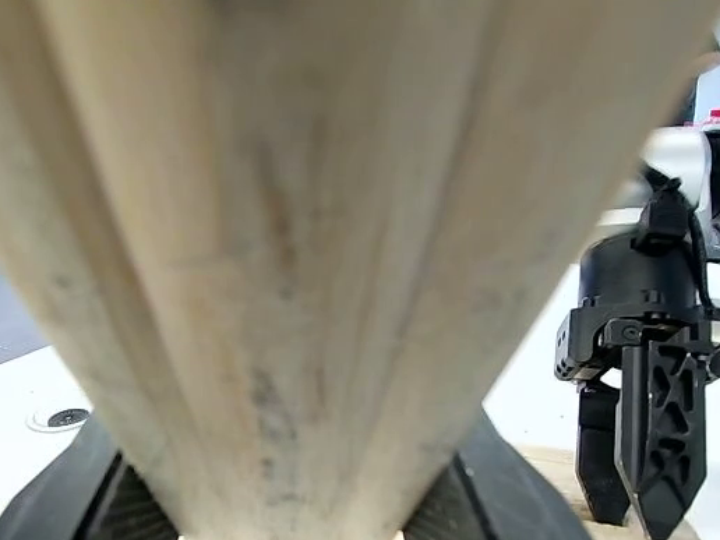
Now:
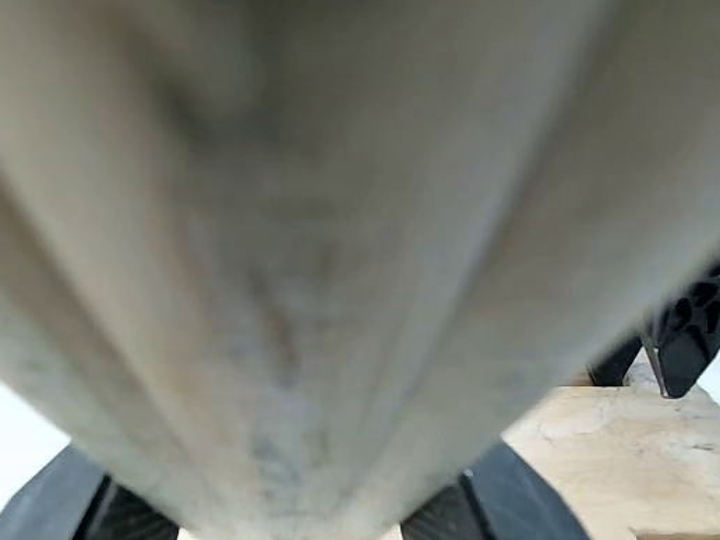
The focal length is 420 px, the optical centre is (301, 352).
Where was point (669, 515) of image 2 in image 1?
out of view
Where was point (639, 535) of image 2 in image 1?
out of view
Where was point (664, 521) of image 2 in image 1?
out of view
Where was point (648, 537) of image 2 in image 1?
out of view
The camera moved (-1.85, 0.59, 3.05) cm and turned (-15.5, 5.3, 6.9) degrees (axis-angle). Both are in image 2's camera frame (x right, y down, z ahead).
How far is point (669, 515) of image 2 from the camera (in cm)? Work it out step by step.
In image 1: out of view, so can't triangulate
Depth ~ 13.0 cm
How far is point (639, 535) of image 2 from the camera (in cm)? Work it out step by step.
In image 1: out of view, so can't triangulate
Depth ~ 12.7 cm
